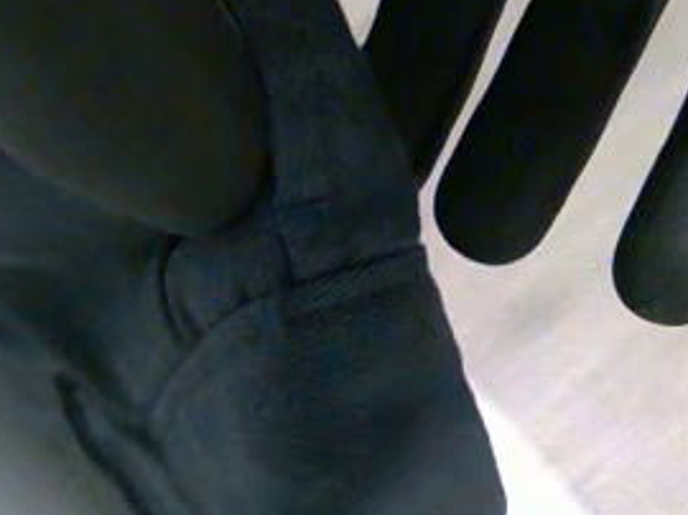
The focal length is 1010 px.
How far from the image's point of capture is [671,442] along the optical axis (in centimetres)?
57.3

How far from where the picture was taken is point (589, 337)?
23.06 inches

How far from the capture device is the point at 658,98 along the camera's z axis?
55.6 centimetres

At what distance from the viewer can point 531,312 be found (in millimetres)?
599

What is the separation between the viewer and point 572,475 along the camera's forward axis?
1.964 feet

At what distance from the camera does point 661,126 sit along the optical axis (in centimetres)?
55.7
